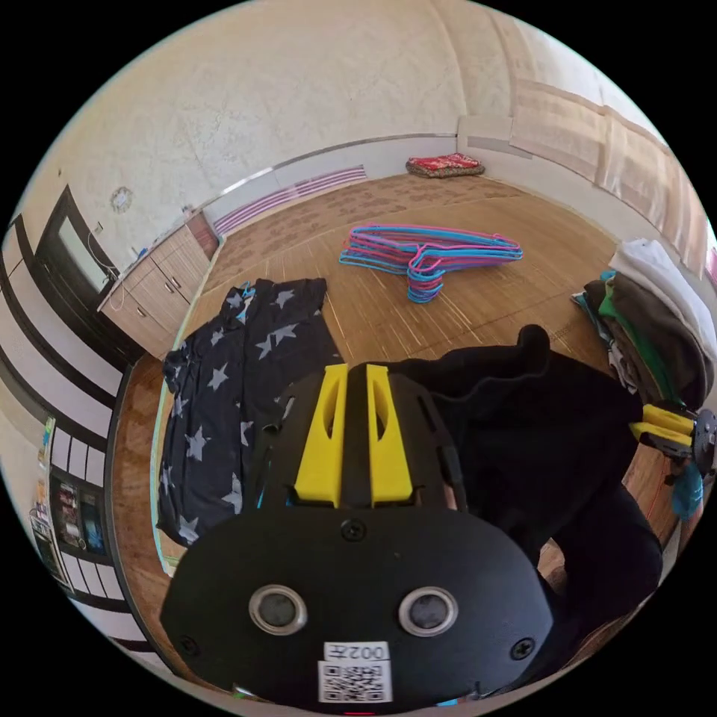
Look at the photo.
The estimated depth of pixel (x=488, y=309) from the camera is 14.9 inches.
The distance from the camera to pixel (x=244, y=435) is 12.7 inches.
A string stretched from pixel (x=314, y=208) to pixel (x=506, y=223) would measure 41.4 inches.
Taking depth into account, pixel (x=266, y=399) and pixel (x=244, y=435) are 3.0 inches apart.
